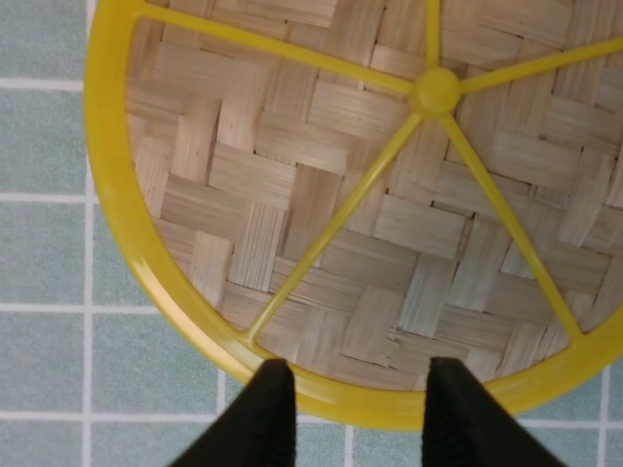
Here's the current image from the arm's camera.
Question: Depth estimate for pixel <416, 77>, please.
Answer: 0.198 m.

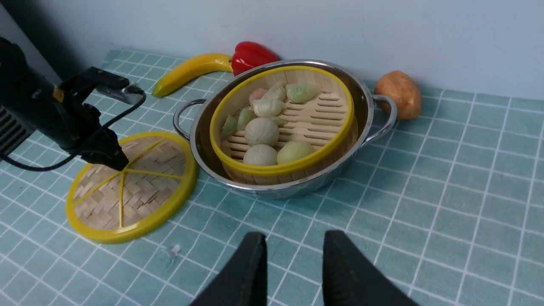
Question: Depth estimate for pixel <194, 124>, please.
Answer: 0.605 m.

